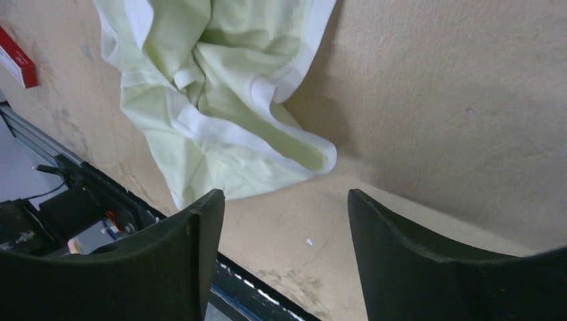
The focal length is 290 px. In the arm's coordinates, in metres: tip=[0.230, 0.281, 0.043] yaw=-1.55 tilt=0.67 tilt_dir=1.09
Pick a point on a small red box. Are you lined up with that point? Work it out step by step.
Small red box: pixel (18, 63)
Going straight down, the gripper lands at: (302, 179)
Gap right in the picture ≈ -0.380 m
Gap up in the picture ≈ 0.010 m
Picture right, in the arm's axes = (cos(yaw), sin(yaw)) = (cos(-1.55), sin(-1.55)) = (0.021, -1.000)
Picture up, in the arm's axes = (-sin(yaw), cos(yaw)) = (1.000, 0.021)
Move = gap right × picture right + gap up × picture up = -0.380 × (0.021, -1.000) + 0.010 × (1.000, 0.021) = (0.002, 0.380) m
Goal = tip + move = (0.230, 0.281) + (0.002, 0.380) = (0.232, 0.661) m
Distance to move = √(0.002² + 0.380²) = 0.380 m
Lined up (within 0.02 m)? 0.380 ≥ 0.02, so no
